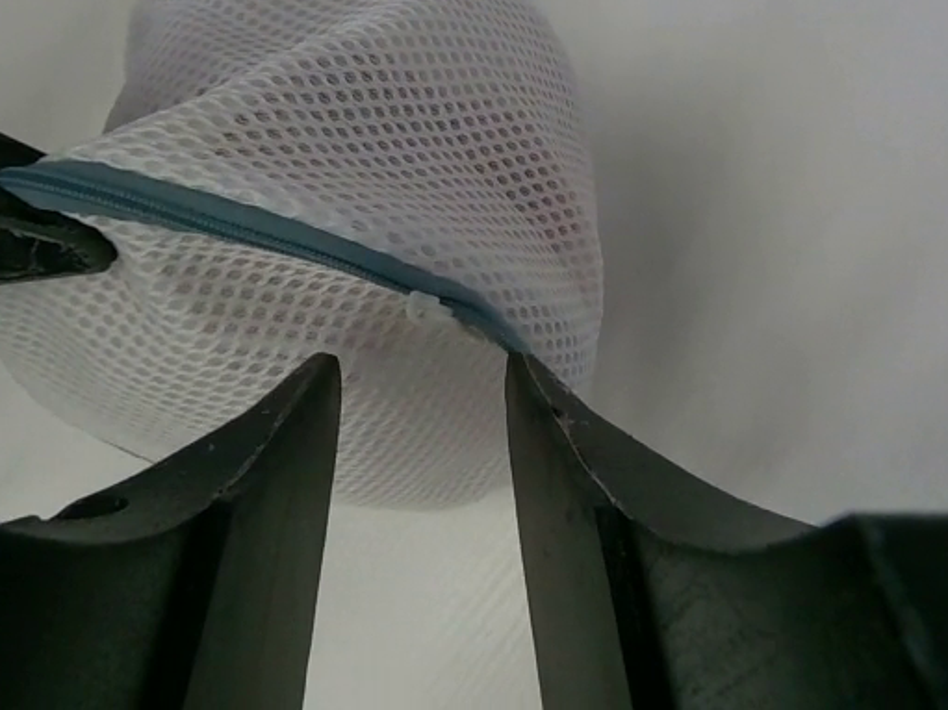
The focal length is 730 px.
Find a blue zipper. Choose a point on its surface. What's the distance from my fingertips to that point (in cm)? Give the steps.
Where the fingertips would meet: pixel (421, 370), depth: about 14.9 cm
Blue zipper: pixel (219, 217), depth: about 13.7 cm
Forward = object depth - fingertip depth = 13.7 - 14.9 = -1.2 cm
Right of the fingertips: about -3.8 cm
Down from the fingertips: about -3.0 cm
Total distance = sqrt(forward^2 + right^2 + down^2) = sqrt((-1.2)^2 + (-3.8)^2 + (-3.0)^2) = 5.0 cm
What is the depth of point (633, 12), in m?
0.30
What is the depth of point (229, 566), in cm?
6.7
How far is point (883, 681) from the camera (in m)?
0.03
